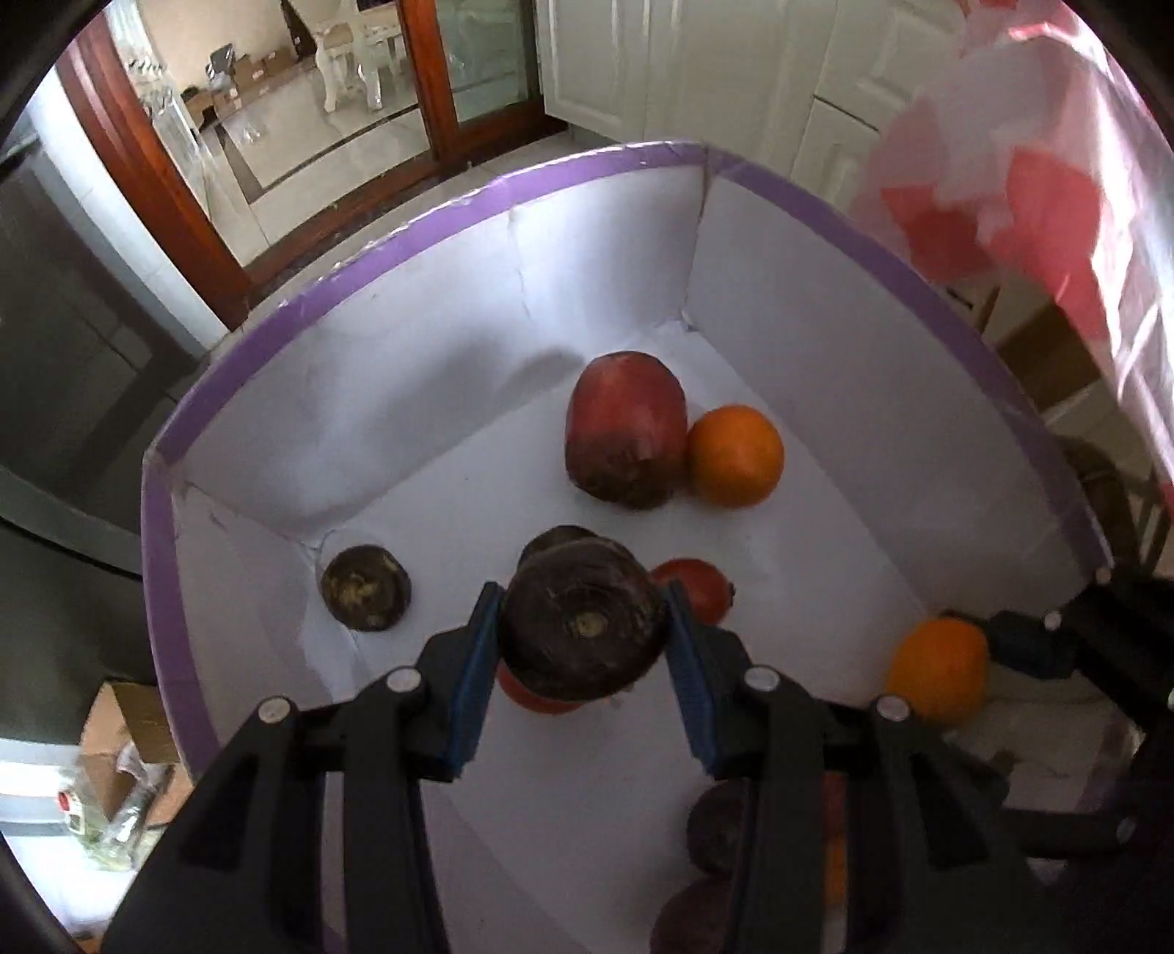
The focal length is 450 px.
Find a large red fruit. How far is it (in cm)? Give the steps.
Position in the image: (625, 415)
Edge pixels: (620, 503), (633, 351)
Size in the image = √((633 − 620)² + (503 − 351)²) = 153 px
Real size ≈ 6.6 cm
Depth = focal length × real size / size in the image = 450 × 6.6 / 153 = 19.4 cm
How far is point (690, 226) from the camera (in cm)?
18.5
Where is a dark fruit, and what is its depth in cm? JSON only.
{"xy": [365, 588], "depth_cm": 18.0}
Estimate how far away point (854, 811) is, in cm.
5.2
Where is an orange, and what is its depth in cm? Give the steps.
Position in the image: (735, 448)
Edge pixels: (735, 405), (735, 507)
Size in the image = 507 − 405 = 102 px
Real size ≈ 4.5 cm
Depth = focal length × real size / size in the image = 450 × 4.5 / 102 = 19.9 cm
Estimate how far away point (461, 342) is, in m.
0.176
